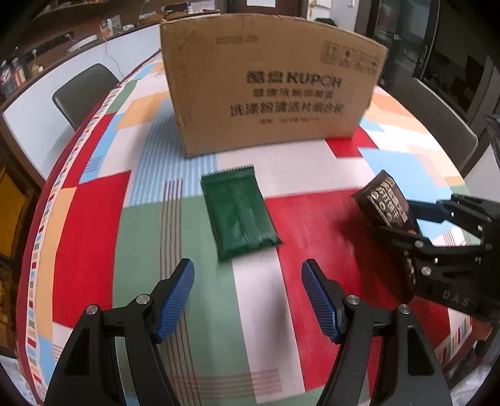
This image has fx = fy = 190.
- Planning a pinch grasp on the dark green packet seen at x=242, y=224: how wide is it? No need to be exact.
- Best guess: 5 cm.
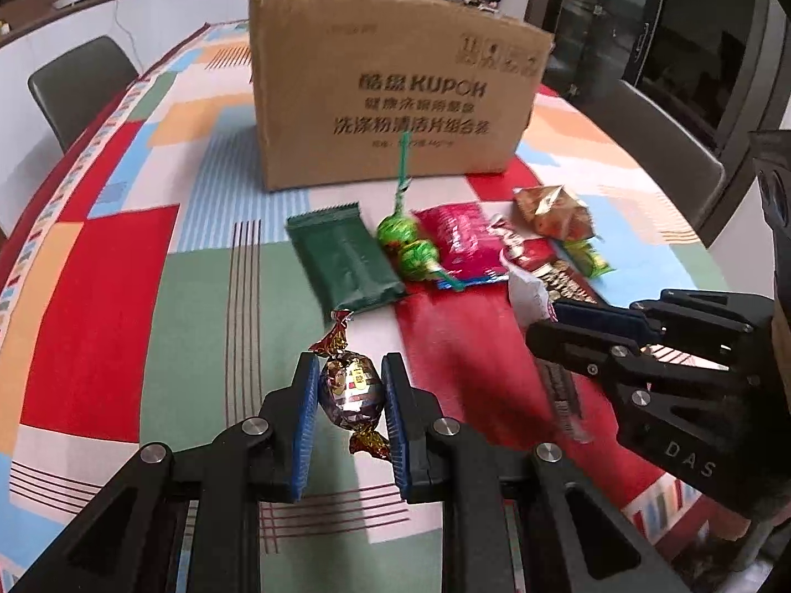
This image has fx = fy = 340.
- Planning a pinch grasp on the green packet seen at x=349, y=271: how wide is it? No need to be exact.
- Best guess: 5 cm.
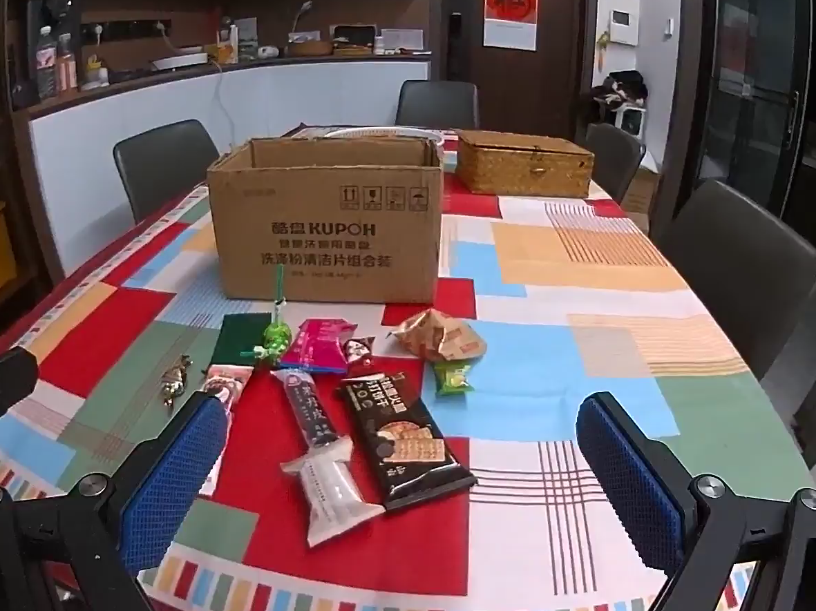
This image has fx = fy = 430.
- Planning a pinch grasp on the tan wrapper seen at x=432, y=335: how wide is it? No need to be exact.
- Best guess: 4 cm.
